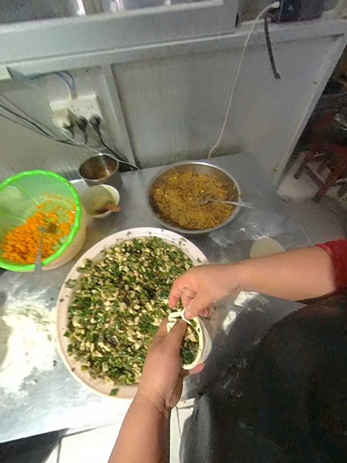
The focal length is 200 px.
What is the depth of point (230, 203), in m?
0.641
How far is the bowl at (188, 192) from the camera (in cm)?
69.0
